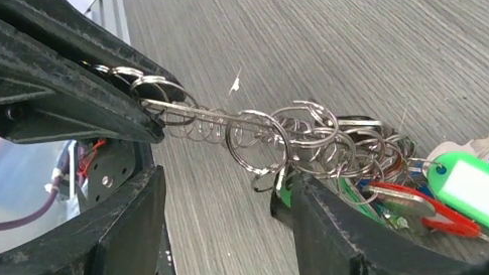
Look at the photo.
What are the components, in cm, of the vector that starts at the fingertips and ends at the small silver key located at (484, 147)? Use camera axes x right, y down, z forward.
[11.0, -1.0, 3.6]
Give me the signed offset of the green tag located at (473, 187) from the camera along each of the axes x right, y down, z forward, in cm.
[9.3, 2.3, 16.9]
